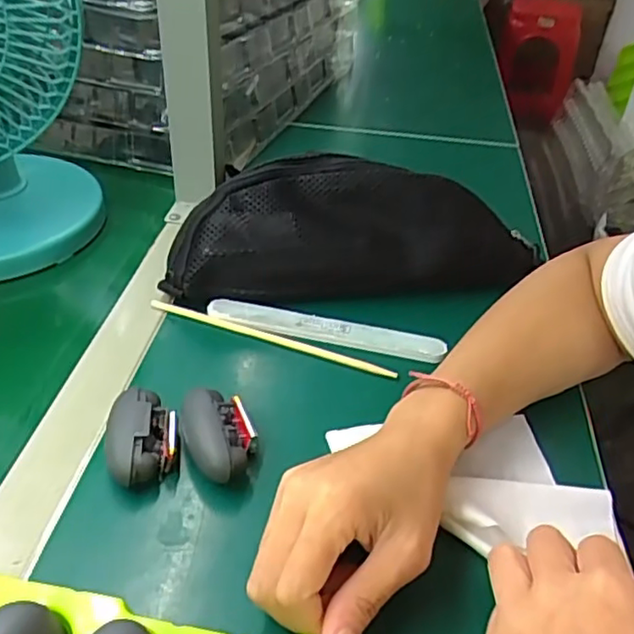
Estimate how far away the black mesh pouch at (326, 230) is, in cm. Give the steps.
Opposite edges: (158, 283), (540, 257)
True size: about 30.2 cm
Apparent size = sqrt((540 - 158)^2 + (283 - 257)^2) = 383 px
Focal length: about 640 px
Distance = focal length * true size / apparent size = 640 * 30.2 / 383 = 50.5 cm
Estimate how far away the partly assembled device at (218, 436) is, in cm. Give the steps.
Opposite edges: (216, 391), (216, 483)
True size: about 5.4 cm
Apparent size = 483 - 391 = 92 px
Distance = focal length * true size / apparent size = 640 * 5.4 / 92 = 37.6 cm
